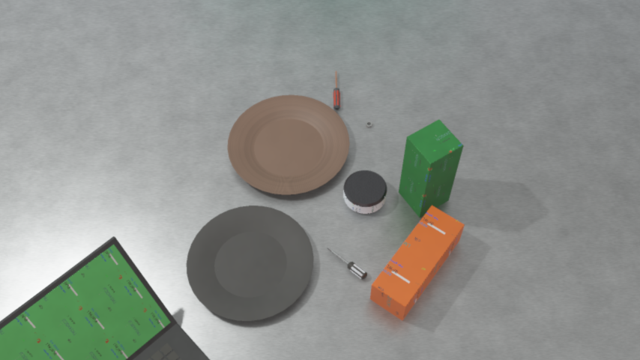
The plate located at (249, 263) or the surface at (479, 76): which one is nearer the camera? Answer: plate located at (249, 263)
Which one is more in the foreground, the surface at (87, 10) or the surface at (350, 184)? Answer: surface at (350, 184)
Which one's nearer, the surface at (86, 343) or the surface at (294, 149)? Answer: surface at (86, 343)
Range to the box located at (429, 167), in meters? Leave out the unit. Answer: 1.22
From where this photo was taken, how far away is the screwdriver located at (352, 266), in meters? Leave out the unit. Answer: 1.30
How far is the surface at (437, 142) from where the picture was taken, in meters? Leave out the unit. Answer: 1.24
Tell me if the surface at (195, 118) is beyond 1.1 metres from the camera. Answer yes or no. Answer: Yes.
